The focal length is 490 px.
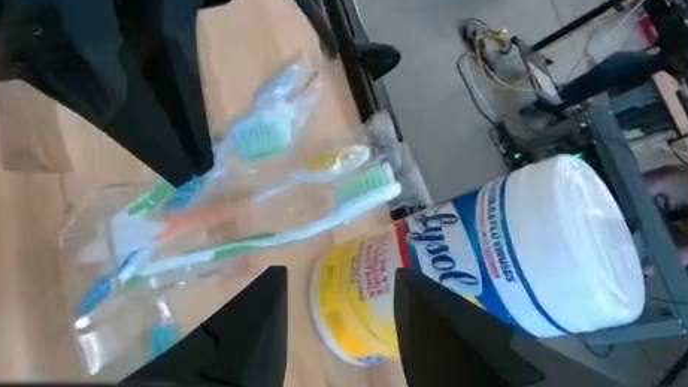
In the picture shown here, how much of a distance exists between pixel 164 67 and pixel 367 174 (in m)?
0.096

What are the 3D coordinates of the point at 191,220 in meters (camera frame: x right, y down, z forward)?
(-0.081, 0.014, 0.252)

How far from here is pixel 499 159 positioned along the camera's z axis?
303.3 centimetres

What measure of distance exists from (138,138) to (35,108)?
18.1 cm

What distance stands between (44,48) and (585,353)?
3191 mm

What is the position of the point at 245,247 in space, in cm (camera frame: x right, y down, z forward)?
(-5.0, 2.7, 24.3)

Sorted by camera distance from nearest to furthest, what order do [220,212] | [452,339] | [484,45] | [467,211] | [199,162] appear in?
[452,339]
[199,162]
[220,212]
[467,211]
[484,45]

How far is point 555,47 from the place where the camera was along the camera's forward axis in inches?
161.70

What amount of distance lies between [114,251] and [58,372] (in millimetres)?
75

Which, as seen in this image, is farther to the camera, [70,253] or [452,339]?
[70,253]

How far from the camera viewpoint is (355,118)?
21.60 inches

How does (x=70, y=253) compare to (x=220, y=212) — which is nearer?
(x=220, y=212)

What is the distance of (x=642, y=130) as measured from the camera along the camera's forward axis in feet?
9.836

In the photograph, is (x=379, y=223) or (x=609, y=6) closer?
(x=379, y=223)

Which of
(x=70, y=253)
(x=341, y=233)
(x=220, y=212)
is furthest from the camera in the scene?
(x=341, y=233)

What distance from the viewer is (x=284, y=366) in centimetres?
9.5

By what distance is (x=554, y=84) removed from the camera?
385.6 cm

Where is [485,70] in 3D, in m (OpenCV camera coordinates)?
(0.946, -0.824, 3.394)

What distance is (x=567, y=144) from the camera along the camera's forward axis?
3.043 metres

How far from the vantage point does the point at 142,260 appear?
0.835 feet

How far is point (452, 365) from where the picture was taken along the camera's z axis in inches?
3.01

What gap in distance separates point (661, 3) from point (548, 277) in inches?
147.51

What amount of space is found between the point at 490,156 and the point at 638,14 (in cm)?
153.7
